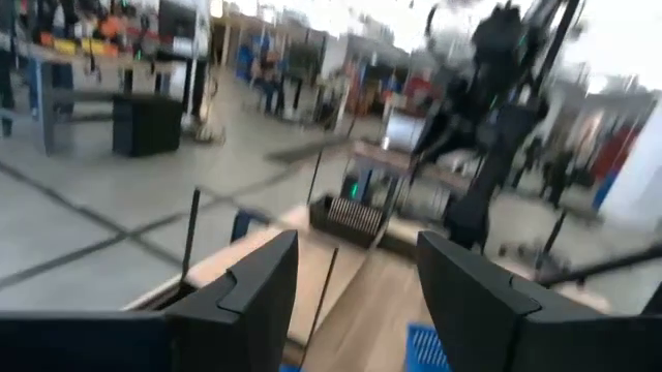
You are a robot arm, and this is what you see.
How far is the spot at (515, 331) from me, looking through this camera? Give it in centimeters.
6.0 centimeters
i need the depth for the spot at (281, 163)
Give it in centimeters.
410.2 centimeters
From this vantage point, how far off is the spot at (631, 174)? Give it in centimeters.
322.5 centimeters
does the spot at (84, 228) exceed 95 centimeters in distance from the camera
Yes
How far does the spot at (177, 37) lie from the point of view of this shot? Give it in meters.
3.912 meters
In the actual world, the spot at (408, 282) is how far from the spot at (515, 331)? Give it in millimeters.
641 millimeters
